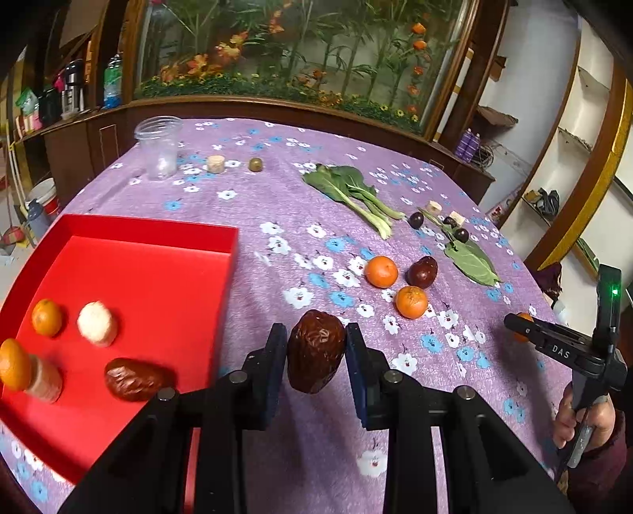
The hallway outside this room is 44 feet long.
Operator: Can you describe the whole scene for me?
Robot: A table covered with a purple flowered cloth holds a red tray, a clear jar, leafy greens and small orange and brown fruit-like items. A black gripper reaches in from the bottom, and a hand on the right holds another black gripper device. Behind the table are a large wood-framed panel of plants and some white shelves.
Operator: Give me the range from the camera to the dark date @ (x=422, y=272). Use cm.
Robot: 24.7
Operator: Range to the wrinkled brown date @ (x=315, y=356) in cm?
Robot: 10.6
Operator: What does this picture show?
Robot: A black gripper holds a wrinkled brown date-like item above a table with a flowered cloth, a red tray and scattered produce.
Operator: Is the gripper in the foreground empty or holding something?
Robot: It is holding a wrinkled brown item.
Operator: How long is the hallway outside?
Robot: 44 feet
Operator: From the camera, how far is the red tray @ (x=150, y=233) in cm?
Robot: 20.0
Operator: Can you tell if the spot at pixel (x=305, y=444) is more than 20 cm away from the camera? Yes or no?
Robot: no
